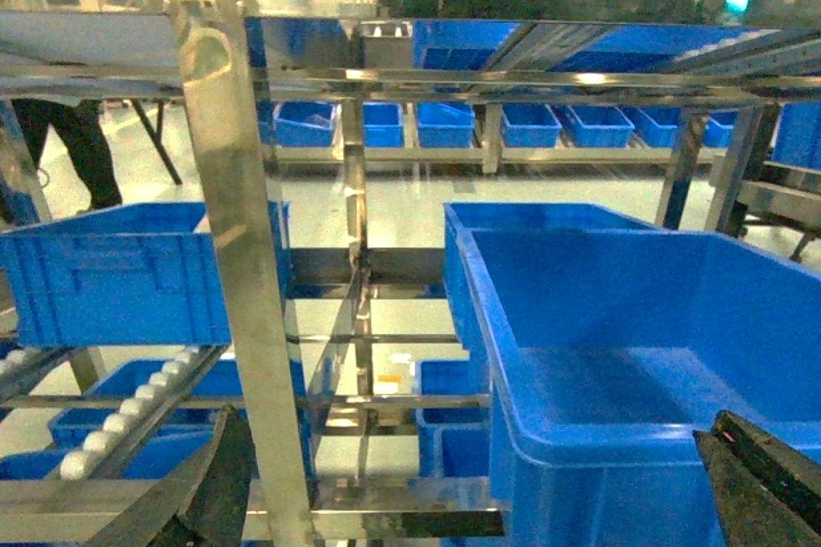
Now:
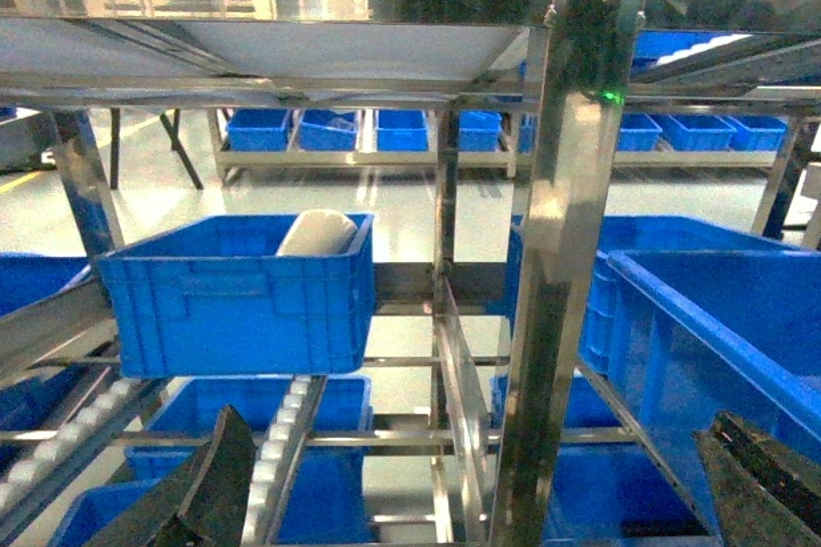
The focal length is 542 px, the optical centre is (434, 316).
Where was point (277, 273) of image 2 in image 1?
[156, 249]
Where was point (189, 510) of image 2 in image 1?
on the gripper
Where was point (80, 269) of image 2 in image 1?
hidden
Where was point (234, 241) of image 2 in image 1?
[159, 227]
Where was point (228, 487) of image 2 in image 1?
on the gripper
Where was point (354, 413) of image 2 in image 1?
hidden
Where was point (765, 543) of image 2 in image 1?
on the gripper
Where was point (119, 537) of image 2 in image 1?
on the gripper
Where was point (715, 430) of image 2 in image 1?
on the gripper
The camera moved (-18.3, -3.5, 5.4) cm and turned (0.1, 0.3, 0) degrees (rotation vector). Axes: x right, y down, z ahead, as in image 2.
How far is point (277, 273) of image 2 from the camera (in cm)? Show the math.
Same point in image 1: (156, 249)
Lens distortion: small
With the camera's turn undone = (156, 249) rotated by (-0.1, -0.3, 0) degrees = (152, 250)
Parallax in x = 152 - 277 = -125 px
Pixels from centre = 152 - 434 = -282 px
Depth = (focal length × move right - pixels from centre × move ahead) / parallax = (542 × (-18.3) - (-282) × 5.4) / (-125) = (-9918.6 - (-1522.8)) / (-125) = -8395.8 / (-125) = 67.2 cm
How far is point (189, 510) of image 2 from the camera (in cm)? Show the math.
Same point in image 1: it moves with the camera, so can't triangulate
Depth ≈ 7.9 cm
